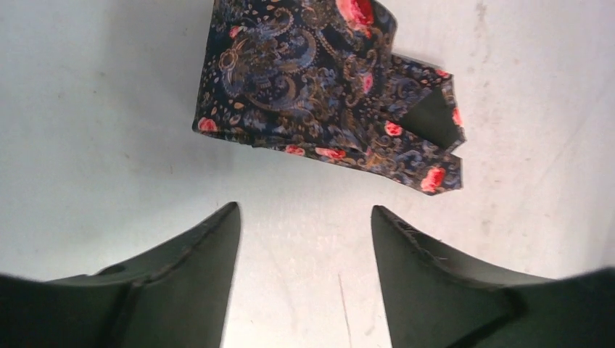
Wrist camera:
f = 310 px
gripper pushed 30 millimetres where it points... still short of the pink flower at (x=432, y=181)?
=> Yes
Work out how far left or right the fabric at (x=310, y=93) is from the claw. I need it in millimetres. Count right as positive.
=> 3
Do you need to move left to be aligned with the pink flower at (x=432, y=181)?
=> No
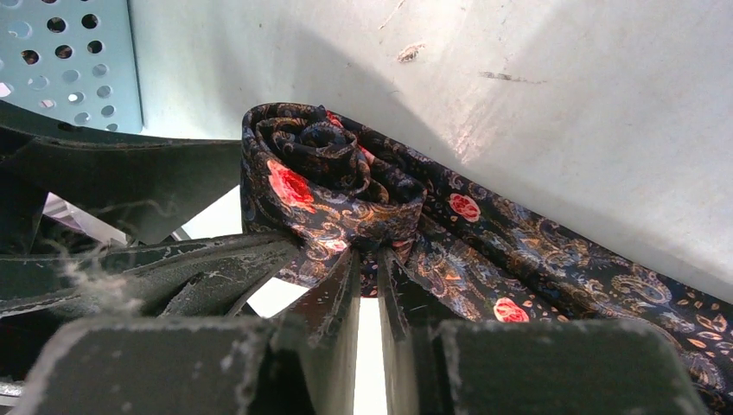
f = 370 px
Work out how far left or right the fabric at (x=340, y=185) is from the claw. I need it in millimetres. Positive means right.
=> -10
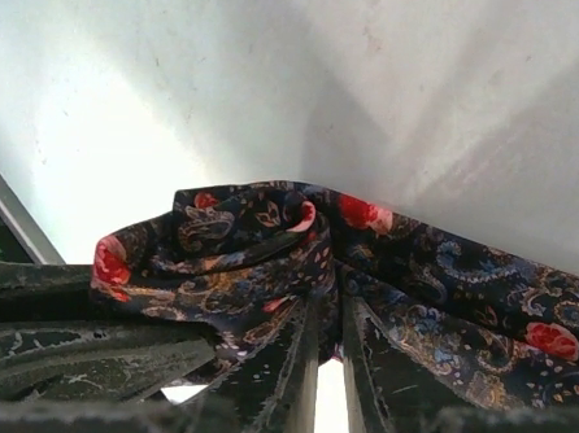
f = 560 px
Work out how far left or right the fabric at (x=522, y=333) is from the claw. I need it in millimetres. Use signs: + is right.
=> 44
